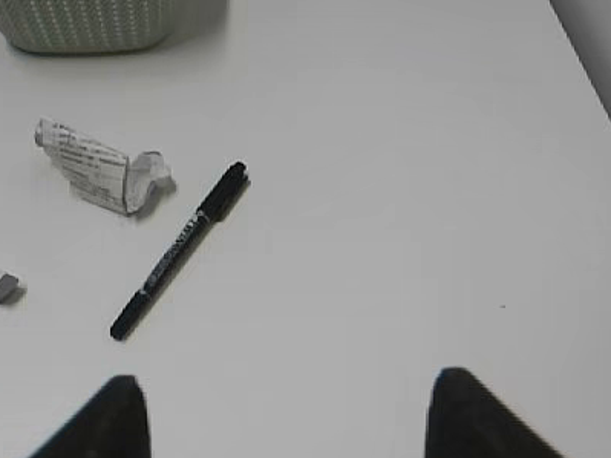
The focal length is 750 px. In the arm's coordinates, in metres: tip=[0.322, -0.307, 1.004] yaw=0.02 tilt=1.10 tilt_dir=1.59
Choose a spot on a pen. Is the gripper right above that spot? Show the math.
Pen: at (178, 250)
Where the gripper would land: below the image
Gap right in the image ≈ -0.060 m
Gap up in the image ≈ 0.217 m
Image right, in the arm's axes = (cos(yaw), sin(yaw)) = (cos(0.02), sin(0.02)) = (1.000, 0.020)
Image up, in the arm's axes = (-sin(yaw), cos(yaw)) = (-0.020, 1.000)
Move = gap right × image right + gap up × image up = -0.060 × (1.000, 0.020) + 0.217 × (-0.020, 1.000) = (-0.064, 0.216) m
New position = tip + move = (0.322, -0.307) + (-0.064, 0.216) = (0.258, -0.091) m
Length of the move = √((-0.064)² + 0.216²) = 0.225 m
Lined up (within 0.02 m)? 0.225 ≥ 0.02, so no
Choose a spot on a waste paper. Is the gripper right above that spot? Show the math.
Waste paper: at (100, 164)
Where the gripper would land: below the image
Gap right in the image ≈ -0.103 m
Gap up in the image ≈ 0.259 m
Image right, in the arm's axes = (cos(yaw), sin(yaw)) = (cos(0.02), sin(0.02)) = (1.000, 0.020)
Image up, in the arm's axes = (-sin(yaw), cos(yaw)) = (-0.020, 1.000)
Move = gap right × image right + gap up × image up = -0.103 × (1.000, 0.020) + 0.259 × (-0.020, 1.000) = (-0.108, 0.257) m
New position = tip + move = (0.322, -0.307) + (-0.108, 0.257) = (0.214, -0.050) m
Length of the move = √((-0.108)² + 0.257²) = 0.279 m
Lined up (within 0.02 m)? 0.279 ≥ 0.02, so no
